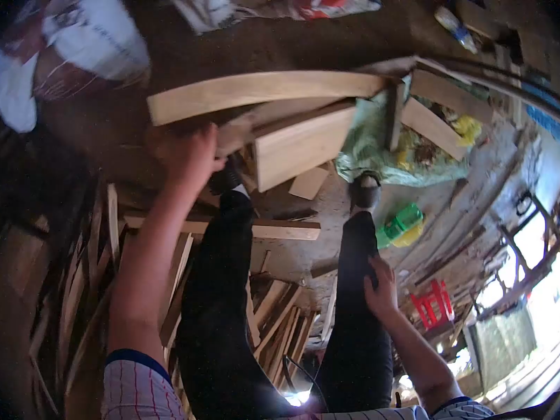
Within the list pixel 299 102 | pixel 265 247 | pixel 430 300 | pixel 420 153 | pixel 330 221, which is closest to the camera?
pixel 299 102

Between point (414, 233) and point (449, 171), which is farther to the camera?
point (414, 233)

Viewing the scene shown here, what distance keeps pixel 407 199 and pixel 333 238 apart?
411mm

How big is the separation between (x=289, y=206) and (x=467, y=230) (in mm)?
1309

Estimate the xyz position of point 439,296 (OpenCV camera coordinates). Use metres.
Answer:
(1.596, 0.858, 1.590)

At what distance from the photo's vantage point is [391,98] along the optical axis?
0.46 meters

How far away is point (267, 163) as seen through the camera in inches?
19.04

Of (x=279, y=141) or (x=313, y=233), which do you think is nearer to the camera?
(x=279, y=141)

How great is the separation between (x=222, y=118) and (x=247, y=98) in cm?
6.6

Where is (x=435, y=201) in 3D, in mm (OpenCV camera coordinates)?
(730, -43, 825)

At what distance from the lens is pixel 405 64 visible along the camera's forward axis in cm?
42.1

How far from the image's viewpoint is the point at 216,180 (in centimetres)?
63.8

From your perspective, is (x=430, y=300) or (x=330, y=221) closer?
(x=330, y=221)

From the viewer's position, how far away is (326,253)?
1107 millimetres

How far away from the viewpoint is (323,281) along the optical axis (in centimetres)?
131.7

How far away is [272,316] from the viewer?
3.846 ft

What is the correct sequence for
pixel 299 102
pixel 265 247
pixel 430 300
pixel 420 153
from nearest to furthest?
pixel 299 102
pixel 420 153
pixel 265 247
pixel 430 300

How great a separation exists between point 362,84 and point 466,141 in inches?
23.78

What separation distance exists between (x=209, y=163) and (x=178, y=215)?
0.10 meters

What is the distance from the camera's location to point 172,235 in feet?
1.01

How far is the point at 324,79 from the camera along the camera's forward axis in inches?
14.71

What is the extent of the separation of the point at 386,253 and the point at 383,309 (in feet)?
2.82

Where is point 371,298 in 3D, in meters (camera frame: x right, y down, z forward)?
(0.215, 0.207, 0.446)
